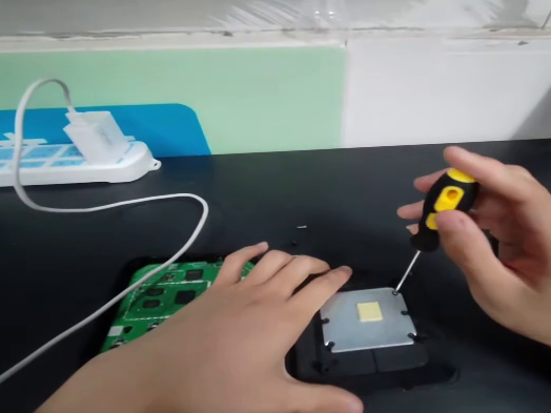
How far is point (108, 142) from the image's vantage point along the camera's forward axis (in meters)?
0.386

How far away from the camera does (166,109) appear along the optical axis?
414 millimetres

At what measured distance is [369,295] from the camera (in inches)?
10.26

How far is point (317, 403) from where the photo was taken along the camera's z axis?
7.90 inches

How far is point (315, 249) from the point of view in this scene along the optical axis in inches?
12.33

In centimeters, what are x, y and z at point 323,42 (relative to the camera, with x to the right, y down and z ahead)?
(5.1, -23.4, 33.5)

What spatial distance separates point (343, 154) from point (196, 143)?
7.85 inches

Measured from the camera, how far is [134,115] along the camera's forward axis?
0.426 m

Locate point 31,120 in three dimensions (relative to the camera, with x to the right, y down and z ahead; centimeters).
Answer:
(-30.0, -14.5, 45.5)

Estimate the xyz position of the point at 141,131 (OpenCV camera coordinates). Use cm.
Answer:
(-16.8, -13.0, 44.5)

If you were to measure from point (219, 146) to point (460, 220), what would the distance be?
37.1 cm

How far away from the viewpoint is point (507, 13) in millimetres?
341

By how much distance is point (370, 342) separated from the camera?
0.235 m

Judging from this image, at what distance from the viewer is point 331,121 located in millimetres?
417

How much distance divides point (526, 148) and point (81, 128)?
558 mm
